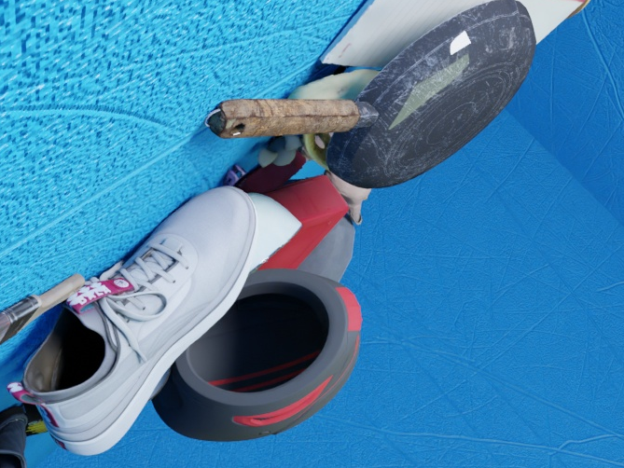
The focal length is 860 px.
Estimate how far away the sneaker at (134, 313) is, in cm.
69.7
